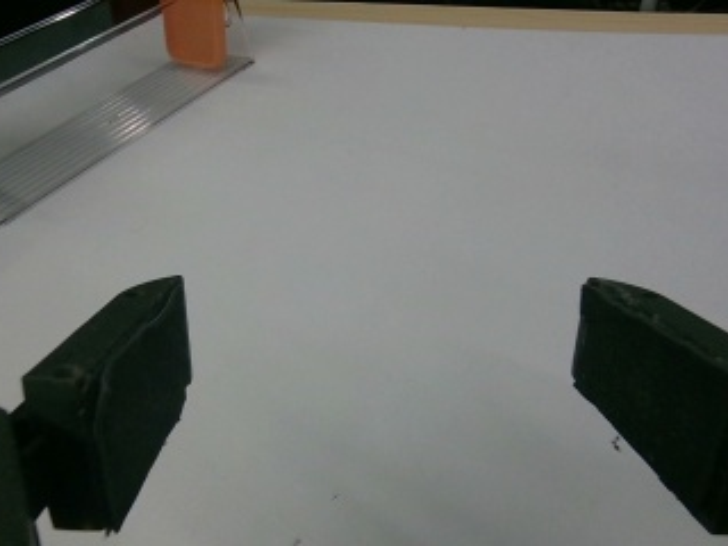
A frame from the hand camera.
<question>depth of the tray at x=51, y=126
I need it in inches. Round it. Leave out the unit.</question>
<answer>16</answer>
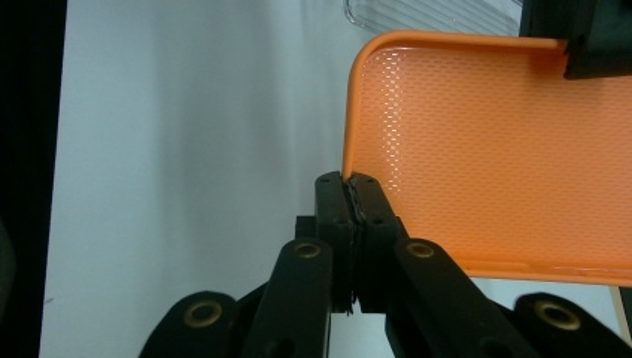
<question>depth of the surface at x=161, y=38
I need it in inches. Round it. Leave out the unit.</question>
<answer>6</answer>
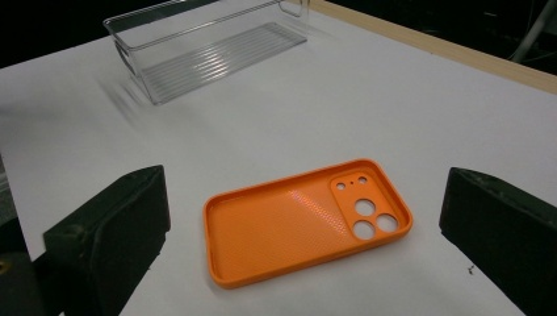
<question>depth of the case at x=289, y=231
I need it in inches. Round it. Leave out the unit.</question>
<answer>9</answer>
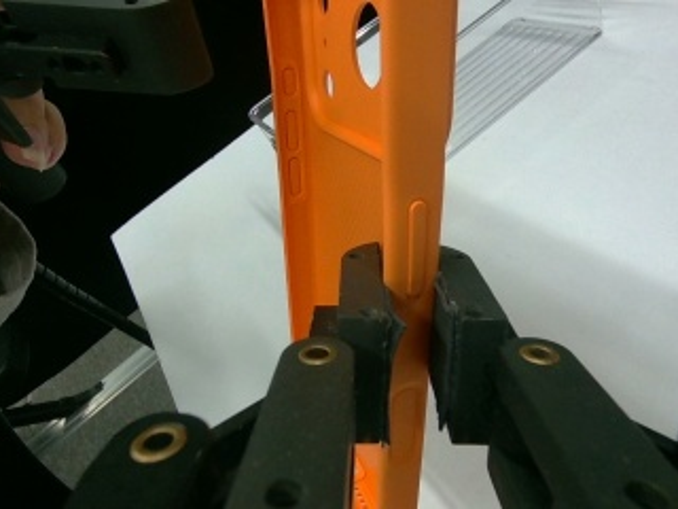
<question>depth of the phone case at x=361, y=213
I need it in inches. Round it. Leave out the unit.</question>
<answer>4</answer>
